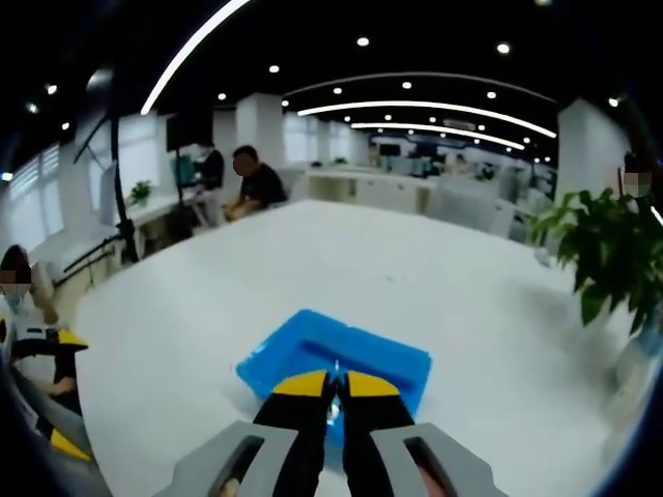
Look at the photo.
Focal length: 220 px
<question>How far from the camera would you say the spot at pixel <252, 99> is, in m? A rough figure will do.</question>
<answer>Relative to the camera, the spot at pixel <252, 99> sits at a depth of 2.7 m.</answer>
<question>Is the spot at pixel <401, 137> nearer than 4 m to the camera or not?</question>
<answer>no</answer>
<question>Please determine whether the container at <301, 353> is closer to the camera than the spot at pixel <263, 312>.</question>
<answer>yes</answer>
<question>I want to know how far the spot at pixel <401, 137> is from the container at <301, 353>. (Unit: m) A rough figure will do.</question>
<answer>The distance of the spot at pixel <401, 137> from the container at <301, 353> is about 6.0 m.</answer>
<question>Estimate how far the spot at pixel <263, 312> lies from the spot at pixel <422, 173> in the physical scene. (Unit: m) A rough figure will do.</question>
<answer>A straight line from the spot at pixel <422, 173> to the spot at pixel <263, 312> would be 5.0 m long.</answer>
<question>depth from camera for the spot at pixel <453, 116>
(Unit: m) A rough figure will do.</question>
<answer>From where the picture was taken, the spot at pixel <453, 116> is about 3.5 m away.</answer>
